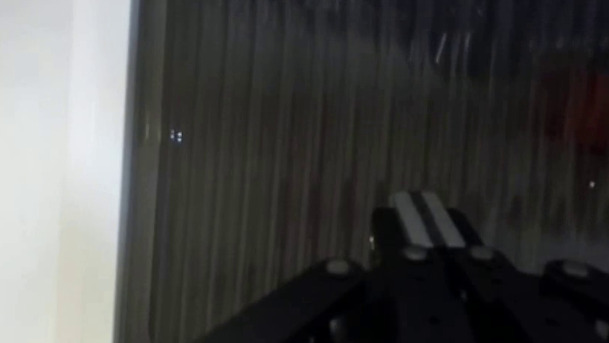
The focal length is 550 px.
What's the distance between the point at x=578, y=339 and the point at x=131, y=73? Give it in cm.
18 centimeters

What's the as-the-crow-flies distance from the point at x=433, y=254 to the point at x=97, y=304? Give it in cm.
15 centimeters

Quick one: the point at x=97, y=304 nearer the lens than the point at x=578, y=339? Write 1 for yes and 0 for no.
0

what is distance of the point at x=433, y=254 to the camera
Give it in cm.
13 centimeters

